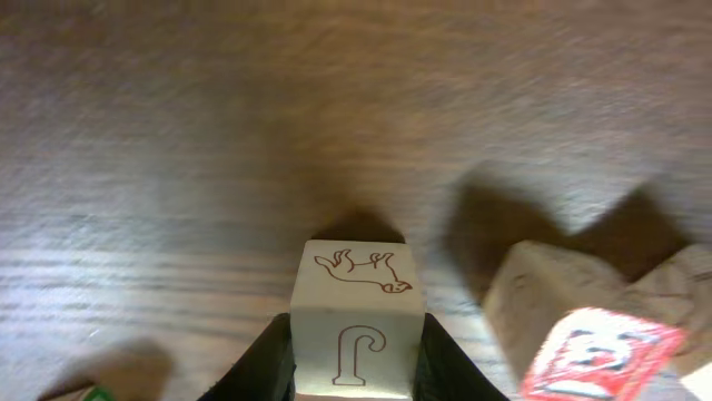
Q1. camera to the red-and-white block at (594, 355) distance pls
Give it in cm. Format: JSON
A1. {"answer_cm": 8.6}

Q2. camera to pixel (117, 325) distance pls
Give it in cm. Format: JSON
A2. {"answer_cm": 11.9}

Q3. camera to pixel (268, 305) distance pls
Give it in cm. Format: JSON
A3. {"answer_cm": 11.6}

Q4. camera to pixel (145, 91) distance pls
Give it in cm. Format: JSON
A4. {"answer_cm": 9.0}

